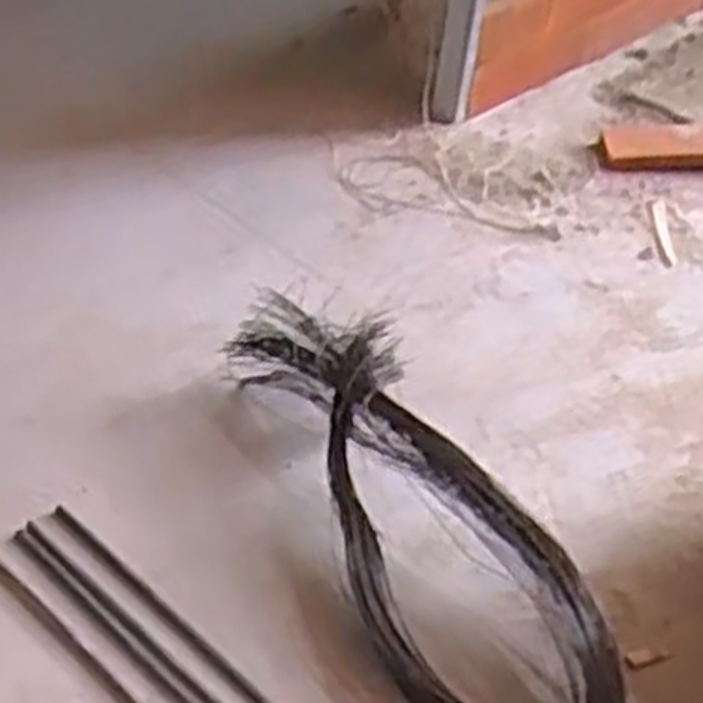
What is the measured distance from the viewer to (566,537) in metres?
0.908

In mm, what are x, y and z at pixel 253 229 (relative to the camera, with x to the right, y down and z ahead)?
(-104, -126, 1206)

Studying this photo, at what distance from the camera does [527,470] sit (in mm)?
952

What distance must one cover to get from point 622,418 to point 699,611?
0.211 metres

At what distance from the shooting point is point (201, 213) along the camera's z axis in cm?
119.3

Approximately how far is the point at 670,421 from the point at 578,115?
0.566 m

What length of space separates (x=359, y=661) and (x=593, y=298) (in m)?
0.504

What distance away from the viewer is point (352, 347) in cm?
93.7

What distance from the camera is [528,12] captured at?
1.447 metres

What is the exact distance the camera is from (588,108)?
4.879 ft

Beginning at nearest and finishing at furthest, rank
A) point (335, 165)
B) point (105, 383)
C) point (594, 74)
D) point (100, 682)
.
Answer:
point (100, 682), point (105, 383), point (335, 165), point (594, 74)

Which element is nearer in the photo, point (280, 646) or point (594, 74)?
point (280, 646)

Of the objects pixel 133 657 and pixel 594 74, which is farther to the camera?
pixel 594 74

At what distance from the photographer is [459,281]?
1.158 m

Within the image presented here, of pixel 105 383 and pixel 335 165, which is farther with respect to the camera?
pixel 335 165

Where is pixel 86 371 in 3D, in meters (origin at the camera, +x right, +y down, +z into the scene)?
(-0.231, 0.018, 0.979)

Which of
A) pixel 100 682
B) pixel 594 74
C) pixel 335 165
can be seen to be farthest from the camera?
pixel 594 74

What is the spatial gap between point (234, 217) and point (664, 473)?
501 mm

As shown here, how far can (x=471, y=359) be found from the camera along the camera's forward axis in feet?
3.518

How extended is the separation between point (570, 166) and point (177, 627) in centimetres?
77.1

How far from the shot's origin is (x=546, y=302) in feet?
3.757

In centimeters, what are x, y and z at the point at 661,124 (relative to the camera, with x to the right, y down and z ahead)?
(35.4, -25.8, 140.2)

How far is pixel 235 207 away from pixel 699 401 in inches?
19.41
